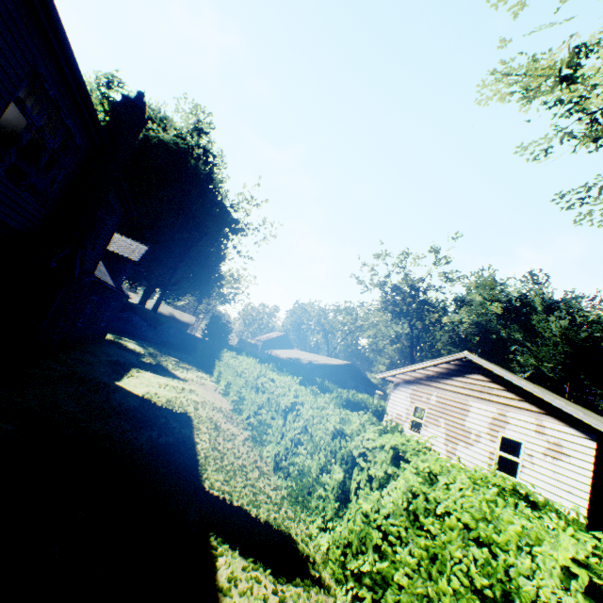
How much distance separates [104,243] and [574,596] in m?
16.2

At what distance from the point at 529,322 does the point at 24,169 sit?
7301cm

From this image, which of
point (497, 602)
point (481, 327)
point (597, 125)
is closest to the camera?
point (497, 602)

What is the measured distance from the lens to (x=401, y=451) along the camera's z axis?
5.98m

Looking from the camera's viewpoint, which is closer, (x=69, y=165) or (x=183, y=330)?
(x=69, y=165)

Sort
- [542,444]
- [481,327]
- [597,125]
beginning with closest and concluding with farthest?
[597,125] < [542,444] < [481,327]

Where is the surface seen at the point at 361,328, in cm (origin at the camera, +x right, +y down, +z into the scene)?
(1327, 596, 6688)

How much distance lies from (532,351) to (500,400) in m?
53.7

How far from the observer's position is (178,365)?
2220cm

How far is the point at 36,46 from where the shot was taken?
216 inches

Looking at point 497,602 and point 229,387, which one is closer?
point 497,602

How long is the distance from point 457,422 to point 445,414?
803mm

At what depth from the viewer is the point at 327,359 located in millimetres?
43469

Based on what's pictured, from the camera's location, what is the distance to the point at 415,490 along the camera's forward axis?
14.0ft

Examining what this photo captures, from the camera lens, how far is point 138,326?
32219mm

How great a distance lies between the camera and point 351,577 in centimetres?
467

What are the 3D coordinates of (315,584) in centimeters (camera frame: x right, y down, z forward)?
(20, 420, 447)

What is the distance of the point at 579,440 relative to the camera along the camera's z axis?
1040 cm

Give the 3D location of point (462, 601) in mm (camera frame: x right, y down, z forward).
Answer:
(1742, 3254, 3270)

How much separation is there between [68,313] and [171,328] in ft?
77.8

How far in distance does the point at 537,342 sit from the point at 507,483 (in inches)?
2631

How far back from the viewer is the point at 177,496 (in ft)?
17.9
